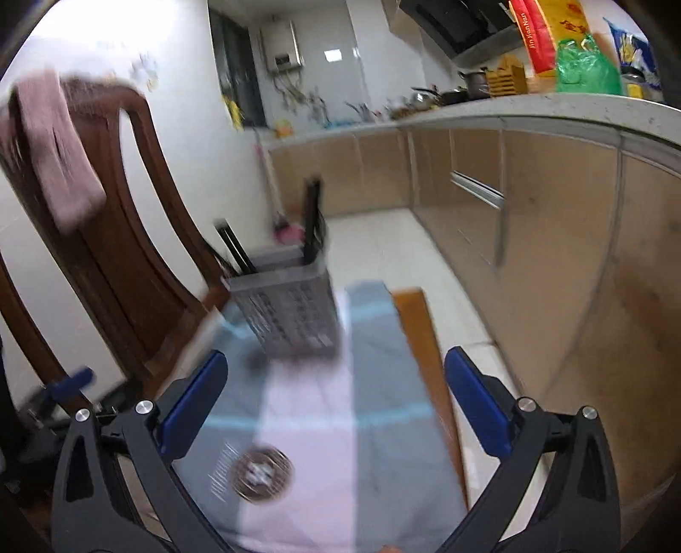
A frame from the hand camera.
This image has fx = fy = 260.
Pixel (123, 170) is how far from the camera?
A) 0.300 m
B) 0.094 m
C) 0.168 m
A
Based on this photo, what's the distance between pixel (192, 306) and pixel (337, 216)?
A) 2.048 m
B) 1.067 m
A
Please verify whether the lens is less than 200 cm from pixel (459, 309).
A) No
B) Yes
B
